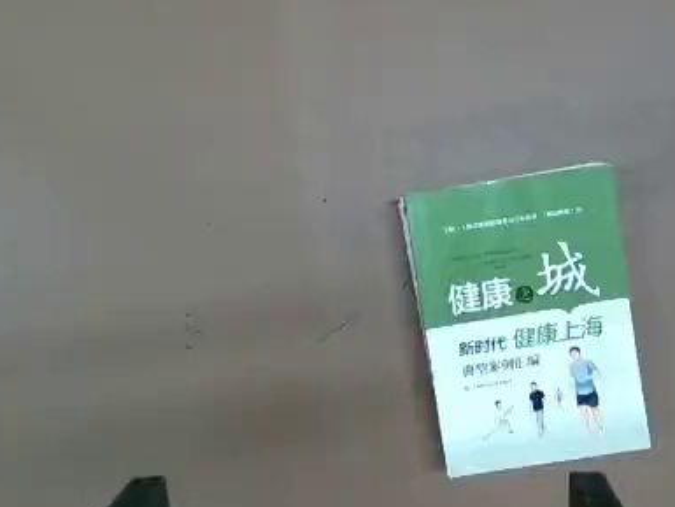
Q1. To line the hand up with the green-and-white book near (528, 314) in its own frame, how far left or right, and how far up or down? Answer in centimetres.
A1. Shift 10 cm right and 5 cm down.

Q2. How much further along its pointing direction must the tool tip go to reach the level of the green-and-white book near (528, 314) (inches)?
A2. 16 in forward.

